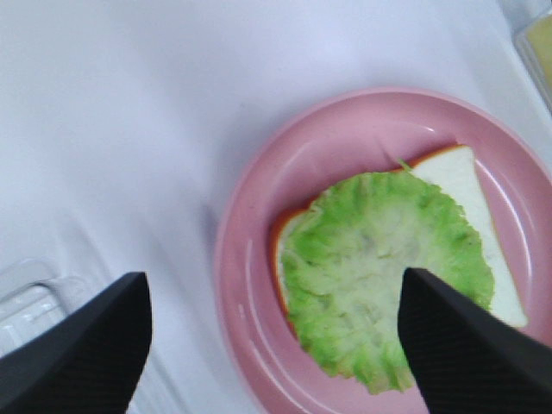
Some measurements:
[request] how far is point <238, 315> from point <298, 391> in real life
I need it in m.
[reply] About 0.058 meters apart.
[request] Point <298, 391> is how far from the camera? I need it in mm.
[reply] I'd estimate 241 millimeters.
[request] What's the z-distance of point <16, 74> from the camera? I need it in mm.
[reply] Depth: 236 millimeters.
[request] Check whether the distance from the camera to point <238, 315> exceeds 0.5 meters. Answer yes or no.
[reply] No
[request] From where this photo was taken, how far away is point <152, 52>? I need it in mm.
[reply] 248 millimeters from the camera.
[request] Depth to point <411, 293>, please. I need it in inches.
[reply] Approximately 4.4 inches.
